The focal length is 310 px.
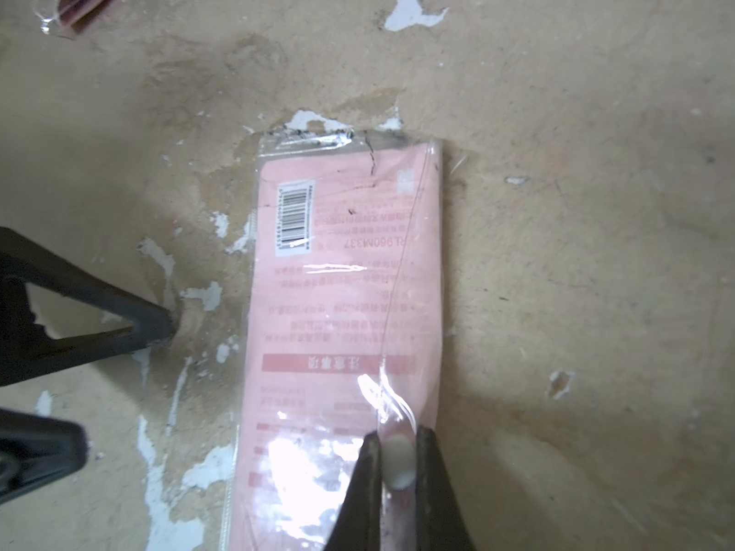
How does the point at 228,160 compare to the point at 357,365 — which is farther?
the point at 228,160

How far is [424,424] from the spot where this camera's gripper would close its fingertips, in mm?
13

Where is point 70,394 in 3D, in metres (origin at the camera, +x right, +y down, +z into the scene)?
(-0.158, 0.059, 0.178)

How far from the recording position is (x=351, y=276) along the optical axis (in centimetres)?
11.7

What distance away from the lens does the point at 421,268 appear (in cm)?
11.1

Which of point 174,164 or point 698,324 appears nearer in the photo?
point 698,324

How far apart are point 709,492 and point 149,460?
0.209 m

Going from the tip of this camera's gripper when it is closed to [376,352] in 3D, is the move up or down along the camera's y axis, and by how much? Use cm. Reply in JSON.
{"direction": "up", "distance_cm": 2.5}

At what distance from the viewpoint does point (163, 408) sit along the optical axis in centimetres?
15.4

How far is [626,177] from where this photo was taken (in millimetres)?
103

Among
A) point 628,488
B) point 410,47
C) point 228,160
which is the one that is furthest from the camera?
point 228,160

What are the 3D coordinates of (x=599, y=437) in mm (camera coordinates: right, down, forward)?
(72, 47, 91)

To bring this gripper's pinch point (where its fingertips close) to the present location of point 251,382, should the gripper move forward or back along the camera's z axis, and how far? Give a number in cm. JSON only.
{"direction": "forward", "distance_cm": 2.7}

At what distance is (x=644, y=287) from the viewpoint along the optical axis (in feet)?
0.309

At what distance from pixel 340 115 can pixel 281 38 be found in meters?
0.069

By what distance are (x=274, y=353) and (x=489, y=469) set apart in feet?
0.277

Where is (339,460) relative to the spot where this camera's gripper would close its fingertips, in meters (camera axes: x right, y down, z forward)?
(-0.017, 0.007, 0.010)

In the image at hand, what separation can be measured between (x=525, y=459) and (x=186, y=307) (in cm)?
16.1

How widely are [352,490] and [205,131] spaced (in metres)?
0.191

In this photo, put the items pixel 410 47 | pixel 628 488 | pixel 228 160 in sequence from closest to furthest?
pixel 628 488, pixel 410 47, pixel 228 160

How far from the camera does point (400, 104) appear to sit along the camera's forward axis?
141 mm

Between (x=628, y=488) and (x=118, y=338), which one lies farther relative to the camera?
(x=118, y=338)

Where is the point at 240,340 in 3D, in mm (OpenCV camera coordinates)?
(-57, 28, 146)

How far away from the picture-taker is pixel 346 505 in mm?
68

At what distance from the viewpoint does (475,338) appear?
110 mm

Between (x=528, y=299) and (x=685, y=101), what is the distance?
0.085 metres

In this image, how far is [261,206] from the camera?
0.456 ft
